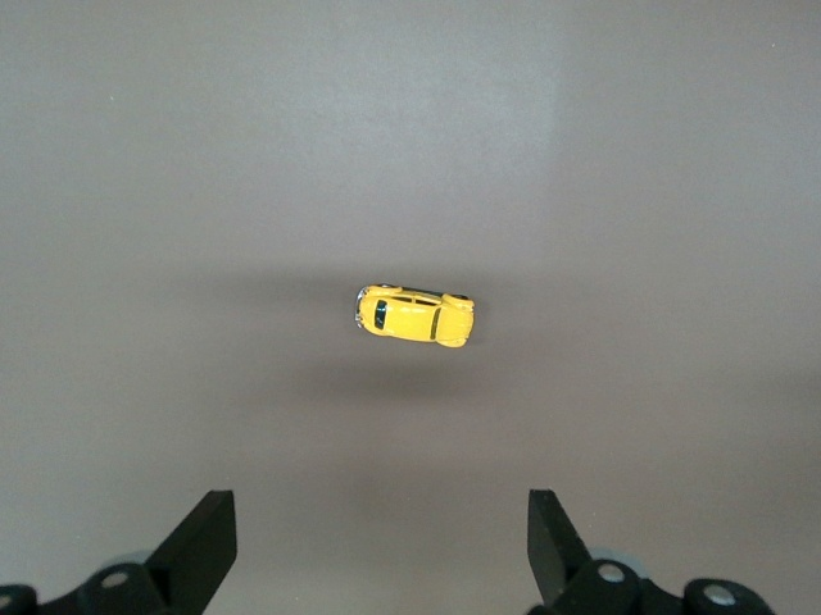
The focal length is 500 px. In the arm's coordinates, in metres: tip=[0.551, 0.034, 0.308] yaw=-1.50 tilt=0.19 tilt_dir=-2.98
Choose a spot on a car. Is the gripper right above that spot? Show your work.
Car: at (413, 317)
Spot straight below the gripper: (396, 291)
Offset right in the image: about 0.016 m
Offset up in the image: about -0.020 m
Image right, in the arm's axes = (cos(yaw), sin(yaw)) = (cos(-1.50), sin(-1.50)) = (0.071, -0.997)
Image up, in the arm's axes = (-sin(yaw), cos(yaw)) = (0.997, 0.071)
Move = offset right * image right + offset up * image up = 0.016 * (0.071, -0.997) + (-0.020) * (0.997, 0.071) = (-0.019, -0.017) m
New position = tip + move = (0.551, 0.034) + (-0.019, -0.017) = (0.532, 0.017) m
Distance to move = sqrt((-0.019)^2 + (-0.017)^2) = 0.025 m
Lined up (within 0.02 m)? 0.025 >= 0.02, so no
